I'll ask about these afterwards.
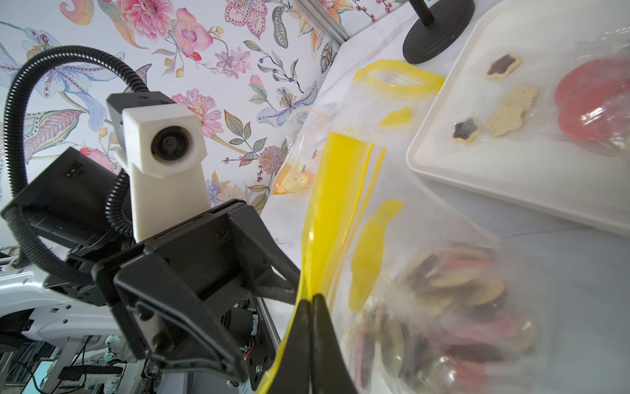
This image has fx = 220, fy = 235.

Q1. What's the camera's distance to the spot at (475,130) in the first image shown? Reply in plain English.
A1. The picture puts the spot at (475,130) in the first image shown at a depth of 0.250 m.

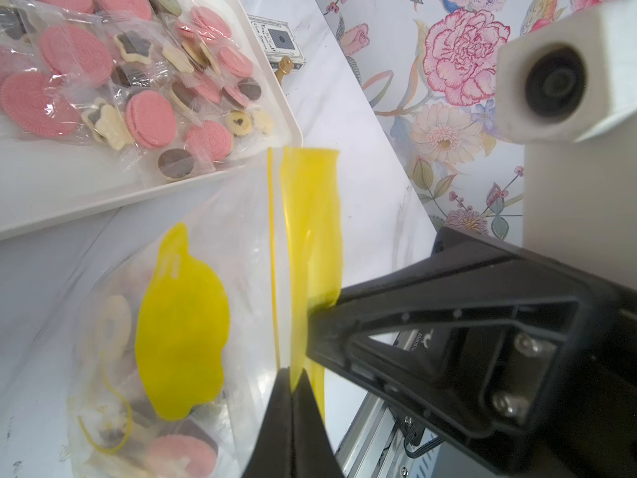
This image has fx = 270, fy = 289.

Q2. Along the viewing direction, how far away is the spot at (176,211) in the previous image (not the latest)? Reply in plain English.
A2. The distance between the lens and the spot at (176,211) in the previous image (not the latest) is 0.148 m.

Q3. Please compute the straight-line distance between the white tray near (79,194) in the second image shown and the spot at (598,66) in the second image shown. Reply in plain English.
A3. As the crow flies, the white tray near (79,194) in the second image shown to the spot at (598,66) in the second image shown is 0.275 m.

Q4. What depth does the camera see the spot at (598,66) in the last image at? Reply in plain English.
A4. The range from the camera to the spot at (598,66) in the last image is 0.074 m.

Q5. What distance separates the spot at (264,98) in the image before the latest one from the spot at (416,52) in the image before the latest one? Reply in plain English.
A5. The vector from the spot at (264,98) in the image before the latest one to the spot at (416,52) in the image before the latest one has a length of 0.454 m.

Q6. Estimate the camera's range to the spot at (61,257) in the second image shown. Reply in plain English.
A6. The depth of the spot at (61,257) in the second image shown is 0.175 m.

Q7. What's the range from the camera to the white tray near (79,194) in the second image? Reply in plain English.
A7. Judging by eye, the white tray near (79,194) in the second image is 0.185 m from the camera.

